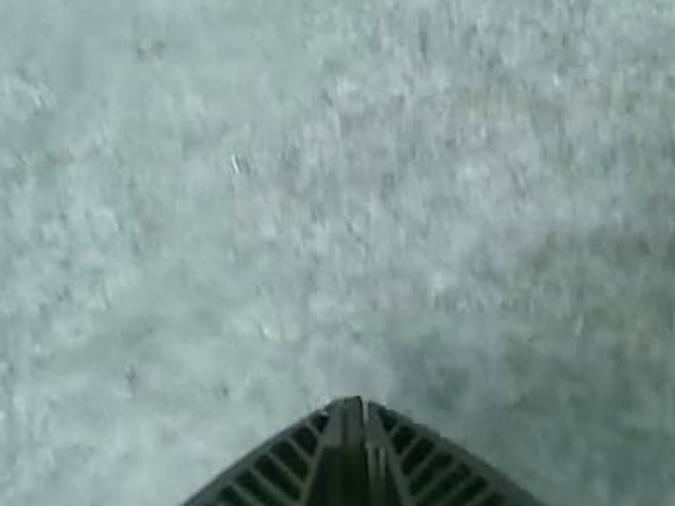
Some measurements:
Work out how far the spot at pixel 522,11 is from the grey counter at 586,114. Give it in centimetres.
3.4 cm

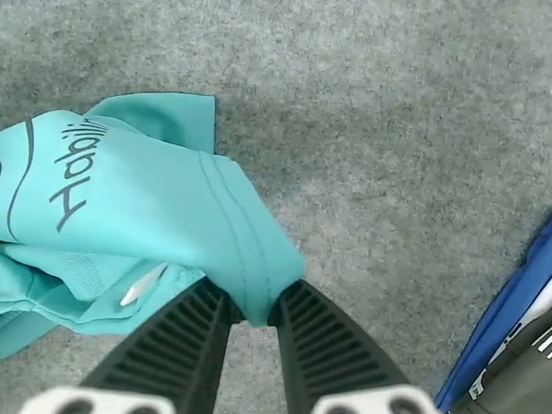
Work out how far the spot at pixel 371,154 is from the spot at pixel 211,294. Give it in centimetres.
18.5 cm

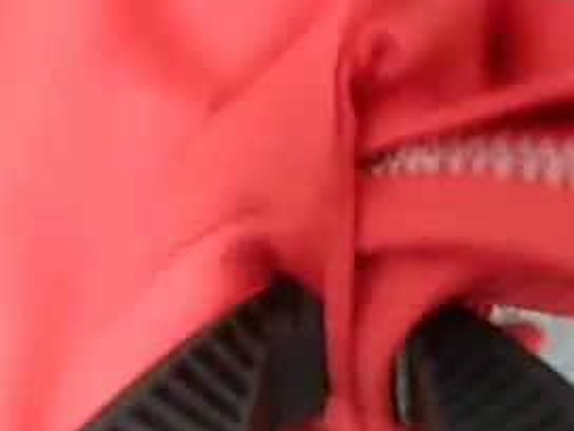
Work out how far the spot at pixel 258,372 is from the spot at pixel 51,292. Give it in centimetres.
8.8 cm

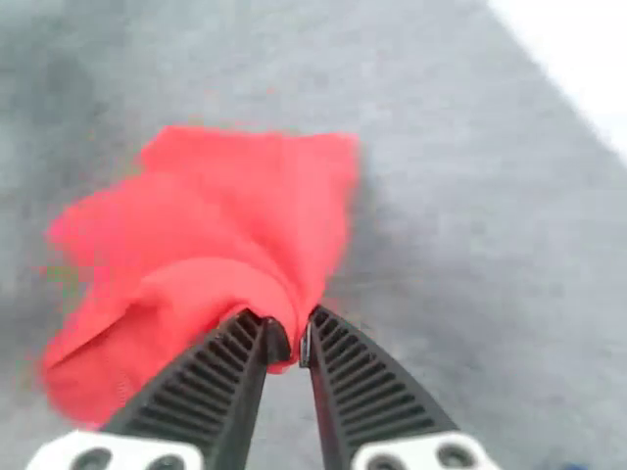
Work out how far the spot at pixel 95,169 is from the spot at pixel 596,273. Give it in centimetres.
40.8 cm

